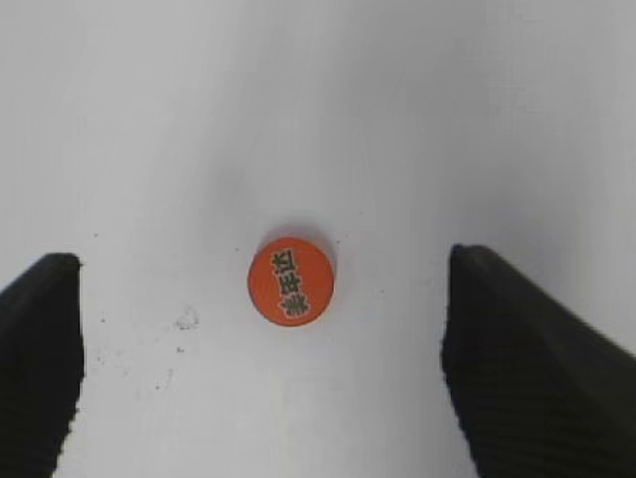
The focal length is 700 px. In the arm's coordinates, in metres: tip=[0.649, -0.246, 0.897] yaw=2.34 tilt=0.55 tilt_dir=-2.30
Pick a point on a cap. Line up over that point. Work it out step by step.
Cap: at (291, 283)
Where the gripper would land: (274, 278)
Offset right in the image ≈ 0.006 m
Offset up in the image ≈ -0.001 m
Image right, in the arm's axes = (cos(yaw), sin(yaw)) = (cos(2.34), sin(2.34)) = (-0.696, 0.718)
Image up, in the arm's axes = (-sin(yaw), cos(yaw)) = (-0.718, -0.696)
Move = offset right × image right + offset up × image up = 0.006 × (-0.696, 0.718) + (-0.001) × (-0.718, -0.696) = (-0.003, 0.005) m
Target = tip + move = (0.649, -0.246) + (-0.003, 0.005) = (0.646, -0.241) m
Length of the move = √((-0.003)² + 0.005²) = 0.006 m
Lined up before the move (within 0.02 m)? 0.006 < 0.02, so yes
